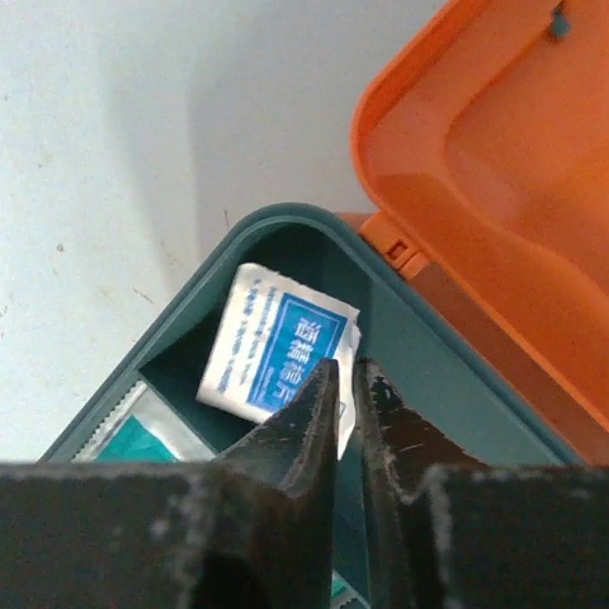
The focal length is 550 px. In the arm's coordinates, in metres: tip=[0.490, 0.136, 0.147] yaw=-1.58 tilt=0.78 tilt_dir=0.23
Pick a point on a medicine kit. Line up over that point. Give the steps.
Medicine kit: pixel (443, 362)
Where the gripper would land: (353, 363)
Gap right in the image: about 0.025 m
Gap up in the image: about 0.002 m
Image right, in the arm's axes = (cos(yaw), sin(yaw)) = (cos(-1.58), sin(-1.58)) = (-0.009, -1.000)
Image up, in the arm's axes = (-sin(yaw), cos(yaw)) = (1.000, -0.009)
Move = gap right * image right + gap up * image up = 0.025 * (-0.009, -1.000) + 0.002 * (1.000, -0.009) = (0.002, -0.025) m
New position = tip + move = (0.490, 0.136) + (0.002, -0.025) = (0.492, 0.111) m
Length of the move = sqrt(0.002^2 + (-0.025)^2) = 0.025 m
Lined up already (within 0.02 m)? 0.025 >= 0.02, so no
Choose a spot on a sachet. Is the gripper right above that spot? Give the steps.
Sachet: pixel (274, 335)
Where the gripper would land: (353, 363)
Gap right in the image: about -0.024 m
Gap up in the image: about 0.008 m
Image right, in the arm's axes = (cos(yaw), sin(yaw)) = (cos(-1.58), sin(-1.58)) = (-0.009, -1.000)
Image up, in the arm's axes = (-sin(yaw), cos(yaw)) = (1.000, -0.009)
Move = gap right * image right + gap up * image up = -0.024 * (-0.009, -1.000) + 0.008 * (1.000, -0.009) = (0.008, 0.024) m
New position = tip + move = (0.490, 0.136) + (0.008, 0.024) = (0.498, 0.160) m
Length of the move = sqrt(0.008^2 + 0.024^2) = 0.025 m
Lined up (within 0.02 m)? 0.025 >= 0.02, so no
